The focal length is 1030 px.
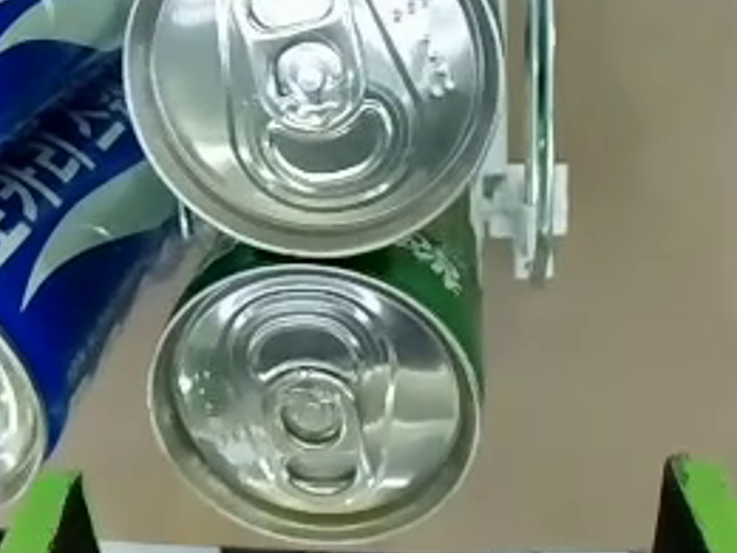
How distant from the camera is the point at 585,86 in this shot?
271 mm

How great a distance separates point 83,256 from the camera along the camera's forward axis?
0.615 ft

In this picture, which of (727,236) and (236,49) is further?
(727,236)

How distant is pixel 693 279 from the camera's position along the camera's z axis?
0.294 metres

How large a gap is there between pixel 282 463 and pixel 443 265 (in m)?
0.040

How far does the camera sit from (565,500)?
0.334 meters

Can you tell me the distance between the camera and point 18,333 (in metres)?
0.161

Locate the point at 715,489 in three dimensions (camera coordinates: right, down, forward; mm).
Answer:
(43, 27, 123)

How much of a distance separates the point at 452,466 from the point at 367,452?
13 millimetres

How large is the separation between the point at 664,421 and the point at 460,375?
0.186 metres

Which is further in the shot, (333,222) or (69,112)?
(69,112)

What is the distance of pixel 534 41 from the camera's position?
0.264m

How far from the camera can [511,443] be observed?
325 mm

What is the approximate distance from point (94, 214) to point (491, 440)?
172 millimetres

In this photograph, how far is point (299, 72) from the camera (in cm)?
13.1

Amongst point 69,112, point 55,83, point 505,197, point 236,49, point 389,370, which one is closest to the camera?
point 236,49

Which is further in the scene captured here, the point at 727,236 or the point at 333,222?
the point at 727,236

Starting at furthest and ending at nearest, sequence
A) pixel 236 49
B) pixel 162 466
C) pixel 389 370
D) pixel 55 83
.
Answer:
1. pixel 162 466
2. pixel 55 83
3. pixel 389 370
4. pixel 236 49

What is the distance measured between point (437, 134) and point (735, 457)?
0.758 feet

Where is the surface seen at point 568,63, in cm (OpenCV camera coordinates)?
(5.4, -5.6, 26.9)

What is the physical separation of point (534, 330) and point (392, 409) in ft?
0.520

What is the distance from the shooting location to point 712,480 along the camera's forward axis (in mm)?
125

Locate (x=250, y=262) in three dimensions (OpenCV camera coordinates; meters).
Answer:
(-0.017, -0.002, 0.148)
